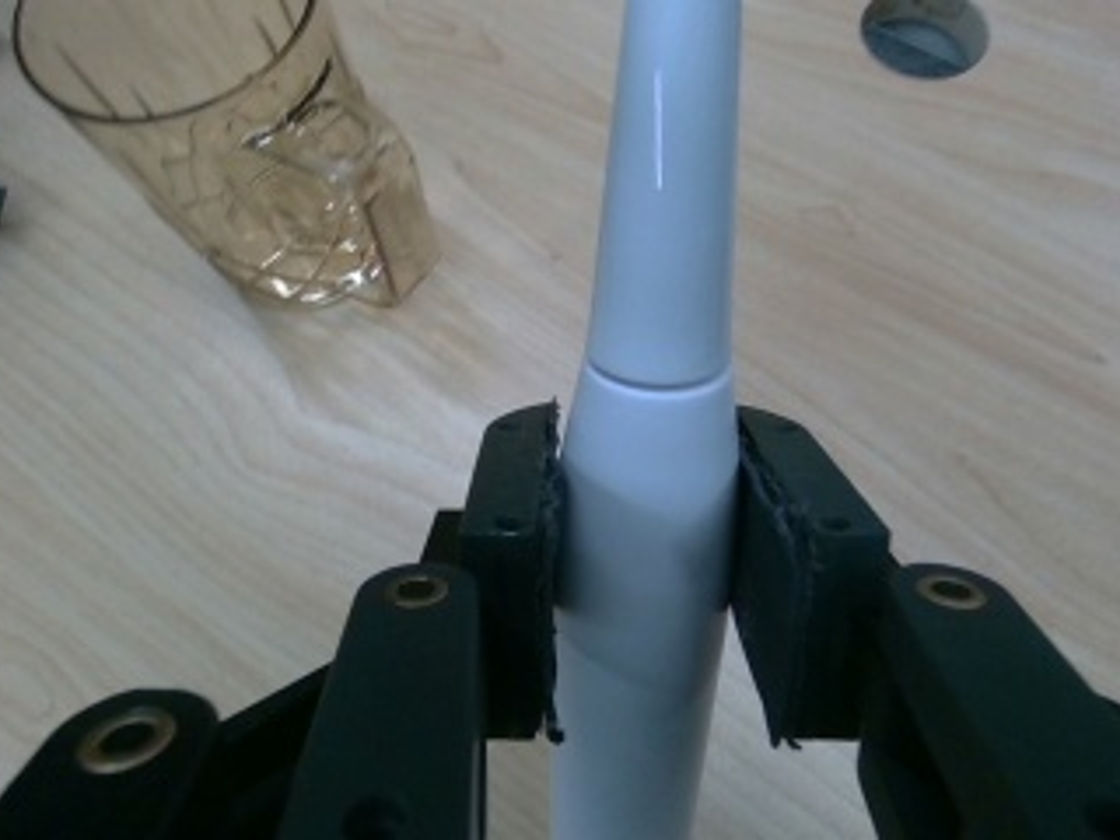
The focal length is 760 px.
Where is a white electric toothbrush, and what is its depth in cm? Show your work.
Position in the image: (652, 428)
Edge pixels: (573, 417), (734, 422)
Span in the image = sqrt((734 - 573)^2 + (422 - 417)^2) = 161 px
Actual span: about 1.8 cm
Depth = focal length * actual span / span in the image = 760 * 1.8 / 161 = 8.5 cm
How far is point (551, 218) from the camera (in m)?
0.281
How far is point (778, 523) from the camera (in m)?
0.079
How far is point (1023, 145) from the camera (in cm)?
28.1
